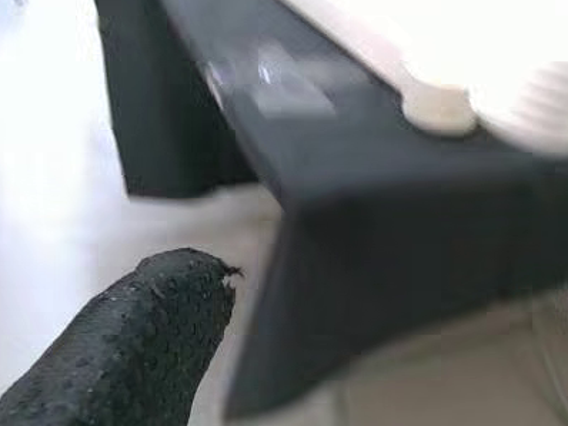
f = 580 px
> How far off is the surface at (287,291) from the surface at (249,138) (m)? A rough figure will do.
0.12
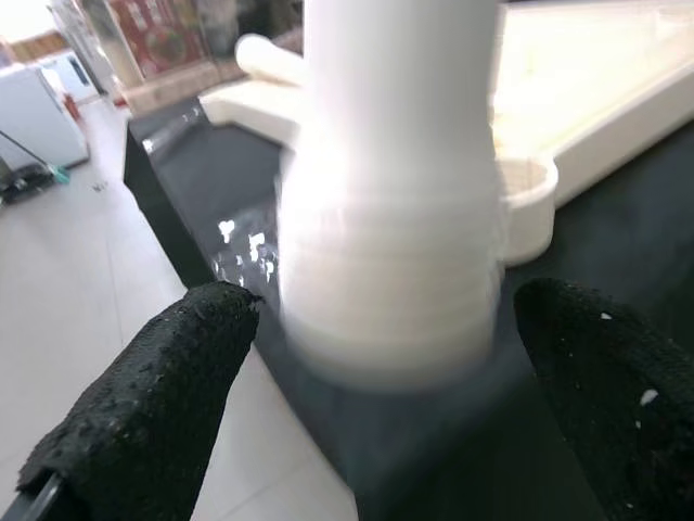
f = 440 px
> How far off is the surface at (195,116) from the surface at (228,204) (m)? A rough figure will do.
0.37
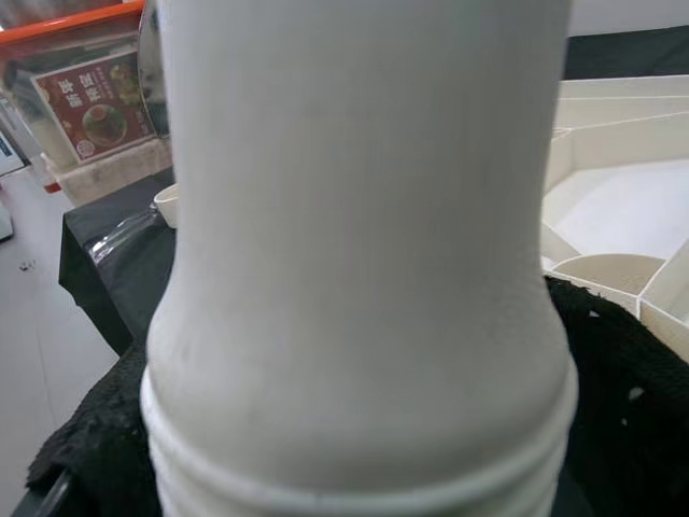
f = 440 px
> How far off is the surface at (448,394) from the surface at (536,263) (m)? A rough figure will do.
0.03
